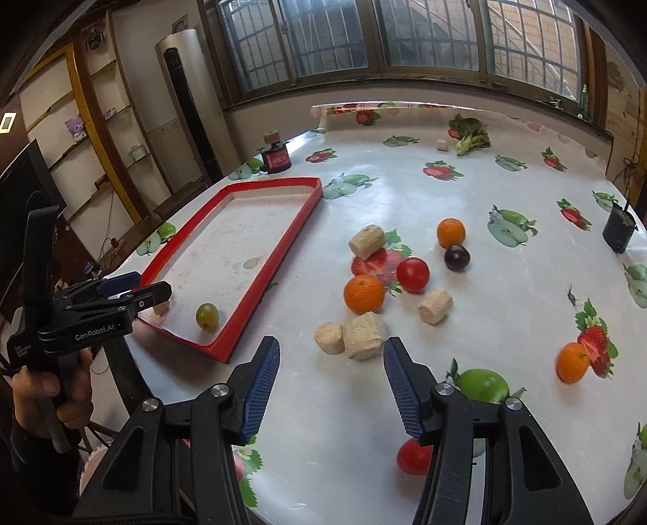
**Question:** whats closer to the camera the green grape at (207,316) or the red tomato at (414,456)
**Answer:** The red tomato

**Question:** Compute the depth of the dark plum at (457,257) in camera coordinates.
**Answer:** 22.5cm

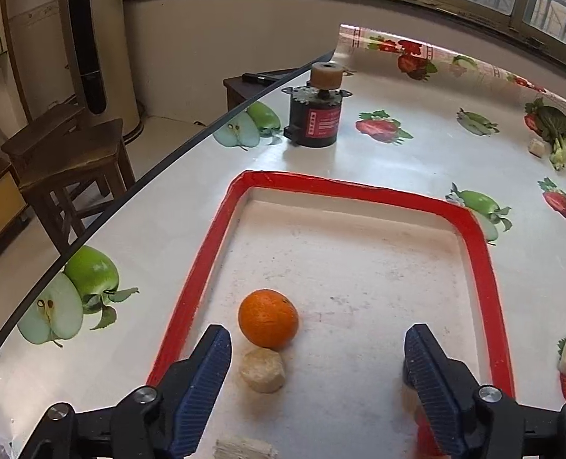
**Question:** whats closer to the camera the black-and-red canister at (317,122) or the red-rimmed tray at (483,268)
**Answer:** The red-rimmed tray

**Question:** Compute the depth of pixel (315,216) in camera coordinates.
**Answer:** 27.2cm

